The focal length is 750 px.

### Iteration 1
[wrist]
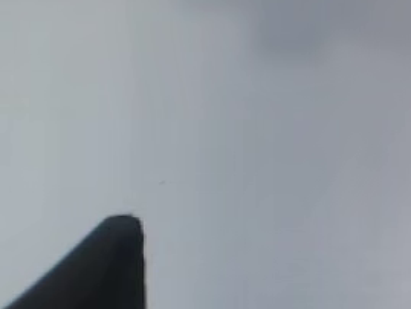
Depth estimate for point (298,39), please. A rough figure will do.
about 0.26m
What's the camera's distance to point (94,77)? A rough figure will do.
about 0.25m
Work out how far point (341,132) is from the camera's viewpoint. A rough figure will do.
about 0.26m

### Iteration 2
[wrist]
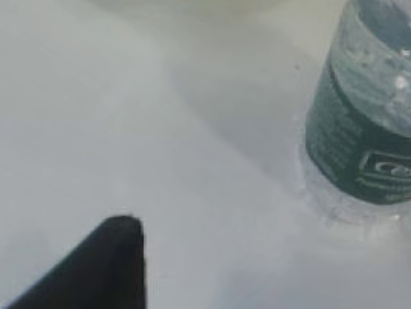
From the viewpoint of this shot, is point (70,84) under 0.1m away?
no
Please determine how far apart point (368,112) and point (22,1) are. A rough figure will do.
about 0.19m
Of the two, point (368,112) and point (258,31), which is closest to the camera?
point (368,112)
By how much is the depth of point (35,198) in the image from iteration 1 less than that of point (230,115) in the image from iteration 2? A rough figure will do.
0.07m
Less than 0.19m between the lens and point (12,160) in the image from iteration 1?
no

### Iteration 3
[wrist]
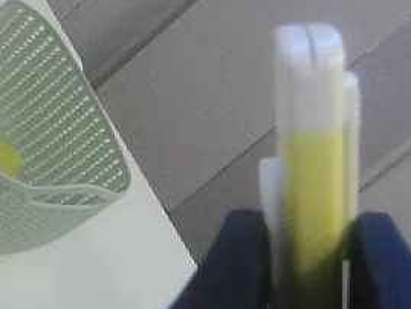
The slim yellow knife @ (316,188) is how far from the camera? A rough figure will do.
about 0.10m

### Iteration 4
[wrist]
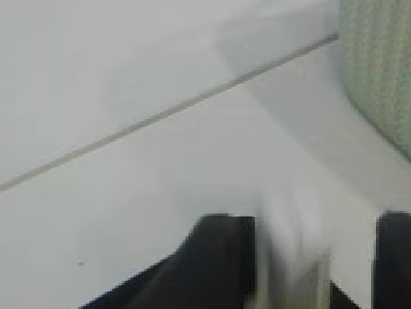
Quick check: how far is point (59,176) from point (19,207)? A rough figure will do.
about 0.02m
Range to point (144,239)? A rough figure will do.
about 0.30m
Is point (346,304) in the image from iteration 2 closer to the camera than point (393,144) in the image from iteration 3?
yes
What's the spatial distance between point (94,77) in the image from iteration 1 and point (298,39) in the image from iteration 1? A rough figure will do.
about 0.07m

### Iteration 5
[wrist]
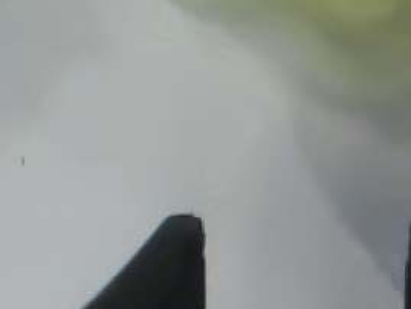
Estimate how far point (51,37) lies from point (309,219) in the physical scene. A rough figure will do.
about 0.13m
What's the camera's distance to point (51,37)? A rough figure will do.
about 0.31m
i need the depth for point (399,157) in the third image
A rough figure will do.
about 1.66m
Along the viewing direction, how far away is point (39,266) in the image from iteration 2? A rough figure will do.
about 0.30m
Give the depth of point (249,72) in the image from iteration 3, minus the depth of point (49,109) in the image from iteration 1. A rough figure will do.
1.76m
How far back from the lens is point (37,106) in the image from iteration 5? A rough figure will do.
about 0.30m
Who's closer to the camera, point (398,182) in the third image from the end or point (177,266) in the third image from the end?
point (177,266) in the third image from the end
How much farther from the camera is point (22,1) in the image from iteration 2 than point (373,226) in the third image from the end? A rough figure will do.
0.24m
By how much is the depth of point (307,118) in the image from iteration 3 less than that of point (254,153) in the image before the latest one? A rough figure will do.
0.24m
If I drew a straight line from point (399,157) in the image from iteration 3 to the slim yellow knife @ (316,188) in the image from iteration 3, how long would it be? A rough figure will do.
about 1.62m
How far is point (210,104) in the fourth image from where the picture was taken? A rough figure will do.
about 0.36m
